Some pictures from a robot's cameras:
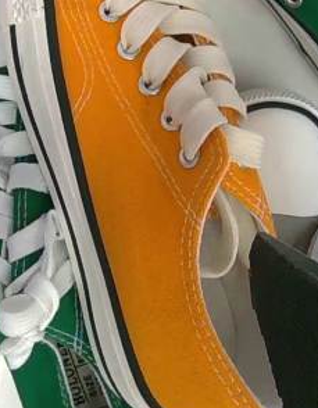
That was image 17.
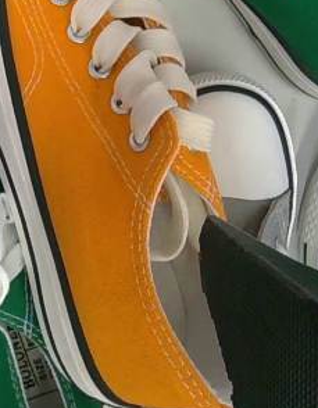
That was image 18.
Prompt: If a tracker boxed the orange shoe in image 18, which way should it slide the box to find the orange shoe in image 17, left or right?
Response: right

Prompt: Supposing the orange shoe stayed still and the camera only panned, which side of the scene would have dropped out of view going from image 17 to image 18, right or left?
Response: left

